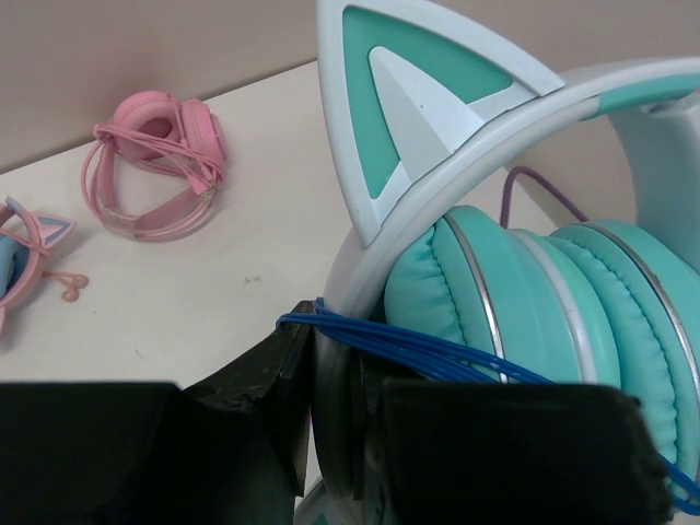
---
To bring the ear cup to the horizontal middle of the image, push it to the right.
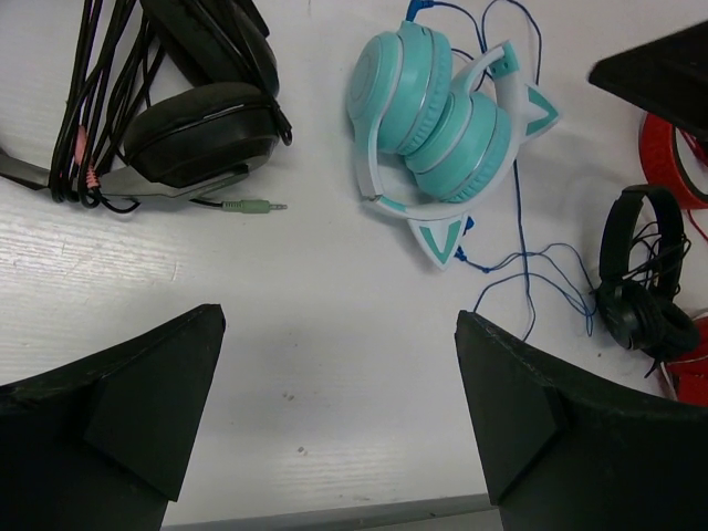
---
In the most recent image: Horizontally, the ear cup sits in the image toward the left.
